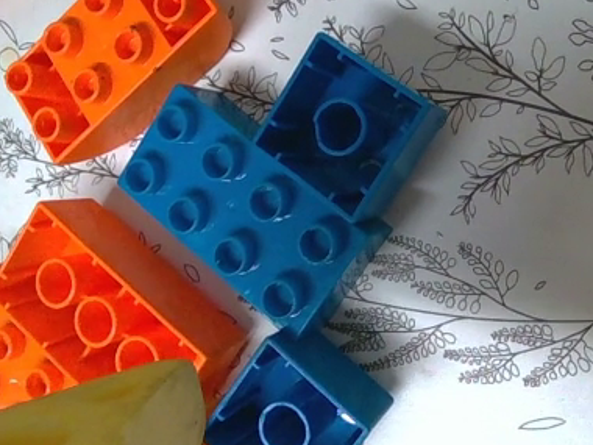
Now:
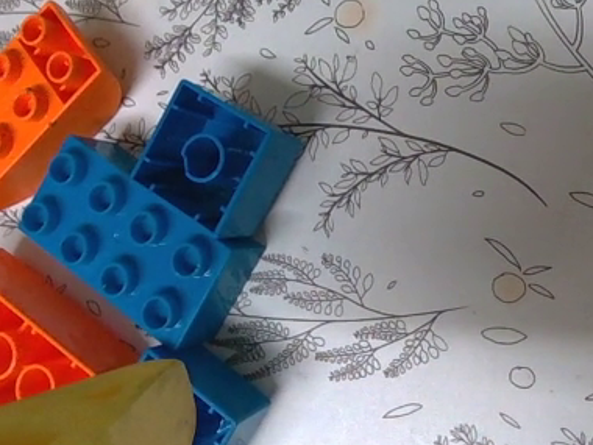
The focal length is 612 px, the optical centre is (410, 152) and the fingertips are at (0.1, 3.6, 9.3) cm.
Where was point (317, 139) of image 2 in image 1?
[462, 110]
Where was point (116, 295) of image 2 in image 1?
[231, 274]
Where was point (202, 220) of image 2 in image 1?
[336, 200]
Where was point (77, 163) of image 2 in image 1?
[188, 118]
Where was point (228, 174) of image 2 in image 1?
[369, 148]
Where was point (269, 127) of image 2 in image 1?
[426, 99]
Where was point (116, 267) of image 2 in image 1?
[232, 242]
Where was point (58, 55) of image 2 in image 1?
out of view
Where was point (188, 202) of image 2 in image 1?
[313, 173]
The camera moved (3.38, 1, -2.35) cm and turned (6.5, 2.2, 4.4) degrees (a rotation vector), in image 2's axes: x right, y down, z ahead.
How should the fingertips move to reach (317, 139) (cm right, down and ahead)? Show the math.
Same point in image 1: (462, 110)
Lens distortion: small
Corrected for the turn = (462, 110) rotated by (-6.5, -2.2, -4.4) degrees = (438, 177)
Parallax in x = 438 - 317 = 121 px
Pixels from centre = 438 - 410 = 28 px
Depth = (focal length * move right - pixels from centre * move ahead) / parallax = (612 * 3.38 - 28 * (-2.35)) / 121 = (2068.56 - (-65.8)) / 121 = 2134.36 / 121 = 17.6 cm
Right of the camera = (x - centre x) * depth / focal length = (317 - 410) * 17.6 / 612 = -2.7 cm
Down from the camera = (y - centre y) * depth / focal length = (139 - 152) * 17.6 / 612 = -0.4 cm
From the fingertips = (right, down, depth) - fingertips = (-2.7, -0.4, 17.6) - (0.1, 3.6, 9.3) = (-2.8, -4.0, 8.3) cm
Would closing now pinch that exact spot? no
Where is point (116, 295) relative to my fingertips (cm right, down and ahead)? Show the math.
Same point in image 1: (231, 274)
Lens distortion: small
Corrected for the turn = (231, 274) rotated by (-6.5, -2.2, -4.4) degrees = (212, 365)
Parallax in x = 212 - 116 = 96 px
Pixels from centre = 212 - 410 = -198 px
Depth = (focal length * move right - pixels from centre * move ahead) / parallax = (612 * 3.38 - (-198) * (-2.35)) / 96 = (2068.56 - 465.3) / 96 = 1603.26 / 96 = 16.7 cm
Right of the camera = (x - centre x) * depth / focal length = (116 - 410) * 16.7 / 612 = -8.0 cm
Down from the camera = (y - centre y) * depth / focal length = (295 - 152) * 16.7 / 612 = 3.9 cm
From the fingertips = (right, down, depth) - fingertips = (-8.0, 3.9, 16.7) - (0.1, 3.6, 9.3) = (-8.1, 0.3, 7.4) cm
Would closing now pinch that exact spot? no
